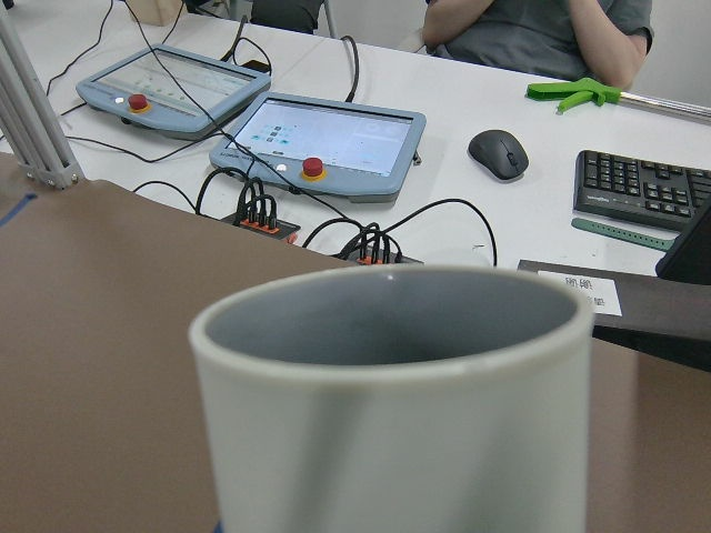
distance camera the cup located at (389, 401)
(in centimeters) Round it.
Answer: It's 8 cm away.
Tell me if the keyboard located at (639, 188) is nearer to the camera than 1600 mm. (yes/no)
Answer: yes
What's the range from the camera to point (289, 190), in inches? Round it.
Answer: Depth: 29 in.
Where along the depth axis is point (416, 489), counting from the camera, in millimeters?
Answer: Depth: 89 mm.
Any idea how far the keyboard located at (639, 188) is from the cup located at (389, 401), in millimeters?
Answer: It comes to 777 mm.
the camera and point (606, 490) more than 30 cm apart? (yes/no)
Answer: yes
